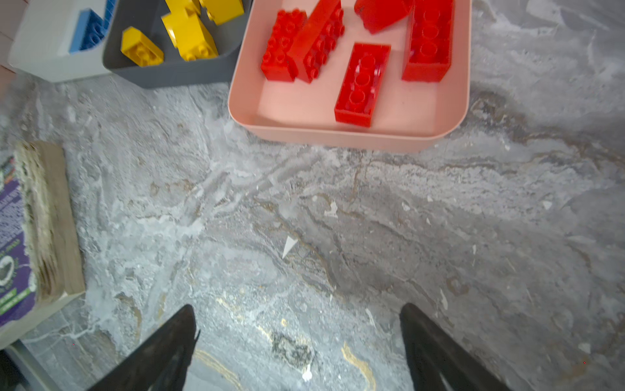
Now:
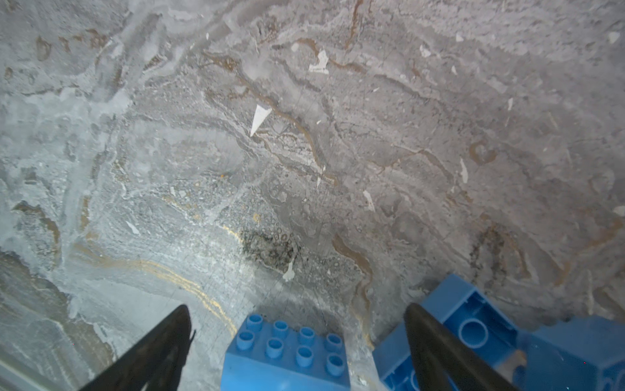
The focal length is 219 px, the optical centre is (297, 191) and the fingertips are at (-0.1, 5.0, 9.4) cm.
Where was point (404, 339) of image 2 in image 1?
out of view
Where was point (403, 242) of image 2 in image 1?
[399, 357]
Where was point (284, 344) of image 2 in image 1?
out of view
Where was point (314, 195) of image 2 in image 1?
[328, 309]
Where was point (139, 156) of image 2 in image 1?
[204, 266]
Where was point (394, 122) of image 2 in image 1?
[386, 256]
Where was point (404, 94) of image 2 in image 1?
[393, 236]
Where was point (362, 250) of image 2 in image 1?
[366, 359]
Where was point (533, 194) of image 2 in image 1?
[505, 324]
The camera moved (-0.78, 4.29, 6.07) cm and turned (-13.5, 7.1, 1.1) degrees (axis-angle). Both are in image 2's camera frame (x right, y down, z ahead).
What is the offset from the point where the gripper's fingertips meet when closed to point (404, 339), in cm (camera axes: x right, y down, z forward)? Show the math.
Match in image 1: out of view, so can't triangulate
Estimated depth ~ 11.3 cm
Right of the camera ~ 5.6 cm
Down from the camera ~ 7.2 cm
Offset = (right, down, depth) - fingertips = (5.6, 7.2, 11.3) - (-0.1, 5.0, 9.4) = (5.7, 2.2, 1.9) cm
Would the fingertips close on that exact spot? no
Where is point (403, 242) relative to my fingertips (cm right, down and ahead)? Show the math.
Match in image 1: (399, 357)
Lens distortion: small
Without the rotation = (399, 357) rotated by (13.5, -7.1, -1.1) degrees = (359, 281)
Shift in x = 359 - 403 = -44 px
Pixels from centre = 359 - 297 = 62 px
Depth = (focal length * move right - pixels from centre * move ahead) / shift = (219 * (-0.78) - 62 * 6.07) / (-44) = (-170.82 - 376.34) / (-44) = -547.16 / (-44) = 12.4 cm
Right of the camera ~ 6.0 cm
Down from the camera ~ 2.7 cm
Offset = (right, down, depth) - fingertips = (6.0, 2.7, 12.4) - (-0.1, 5.0, 9.4) = (6.1, -2.3, 3.0) cm
Would the fingertips close on that exact spot? no
